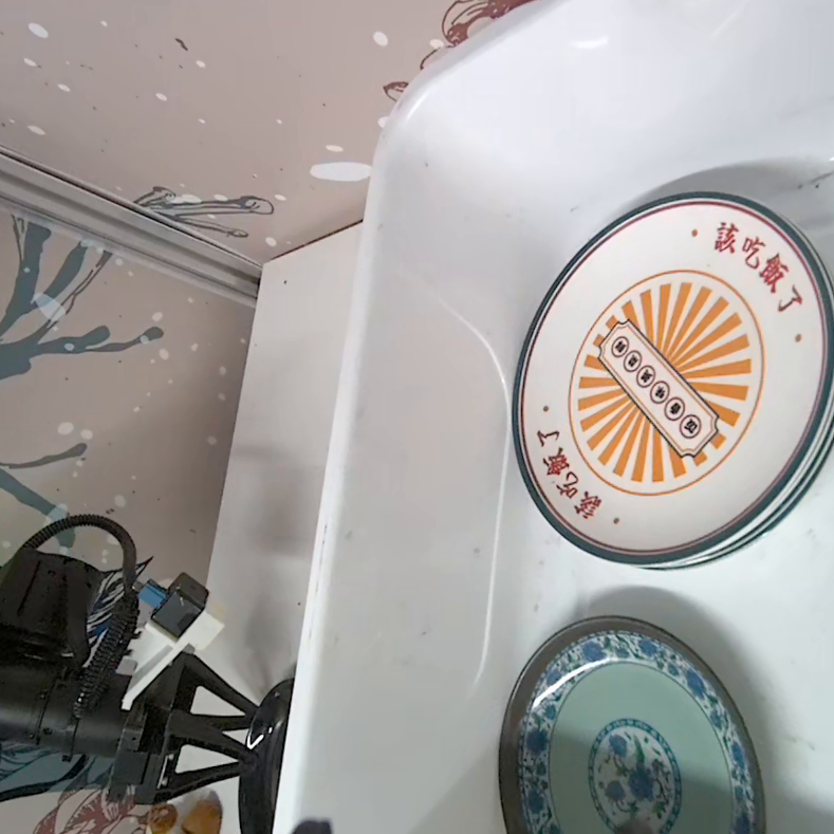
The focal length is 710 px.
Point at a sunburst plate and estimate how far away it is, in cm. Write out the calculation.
Position in the image: (672, 385)
Opposite edges: (680, 196), (680, 563)
Size in the image = 563 - 196 = 367 px
Real size ≈ 17.8 cm
Depth = focal length × real size / size in the image = 710 × 17.8 / 367 = 34.4 cm
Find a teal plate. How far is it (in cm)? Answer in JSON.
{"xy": [633, 767], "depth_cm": 36.1}
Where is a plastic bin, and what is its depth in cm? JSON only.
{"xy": [424, 374], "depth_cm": 38.8}
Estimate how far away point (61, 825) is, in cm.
72.5
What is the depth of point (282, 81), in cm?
52.4
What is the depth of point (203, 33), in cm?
48.8
